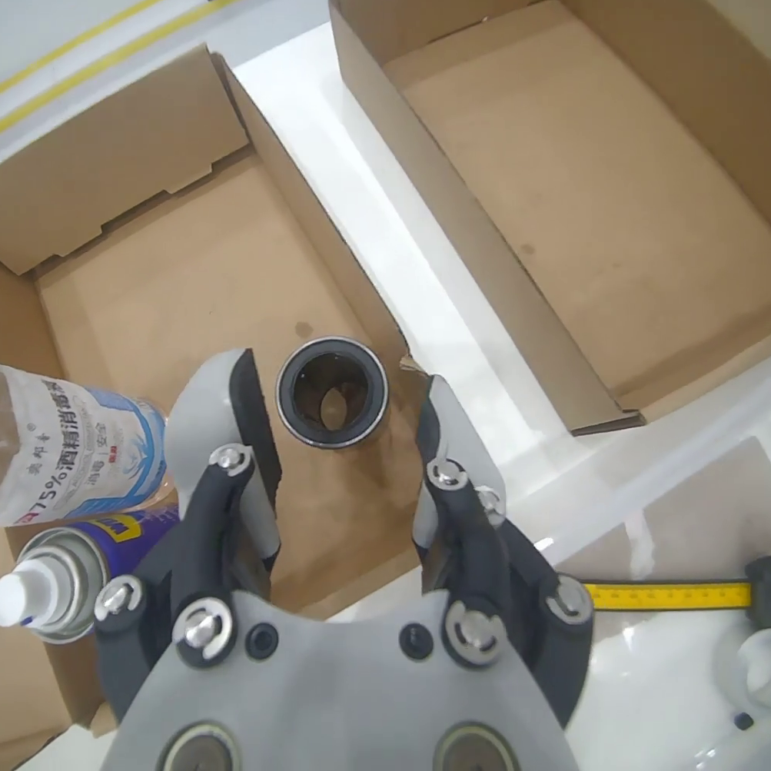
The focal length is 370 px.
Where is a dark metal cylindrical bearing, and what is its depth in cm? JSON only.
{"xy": [317, 380], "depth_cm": 19.3}
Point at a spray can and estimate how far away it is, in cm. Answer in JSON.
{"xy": [50, 592], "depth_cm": 12.2}
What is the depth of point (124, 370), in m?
0.254
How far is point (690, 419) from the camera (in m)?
0.206
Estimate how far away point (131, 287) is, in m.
0.267
